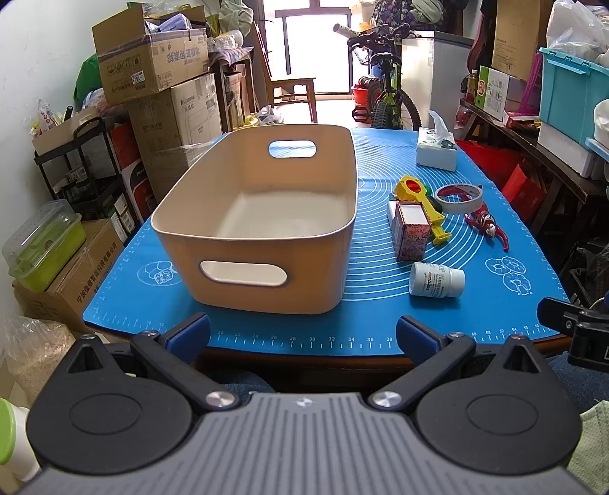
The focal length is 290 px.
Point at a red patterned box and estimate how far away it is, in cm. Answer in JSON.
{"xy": [411, 225], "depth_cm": 32.7}
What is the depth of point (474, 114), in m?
1.151
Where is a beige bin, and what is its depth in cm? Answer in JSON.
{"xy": [248, 210], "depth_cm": 47.3}
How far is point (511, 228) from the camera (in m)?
0.405
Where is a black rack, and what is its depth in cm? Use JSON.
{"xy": [106, 188], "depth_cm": 97.4}
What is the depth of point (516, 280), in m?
0.319
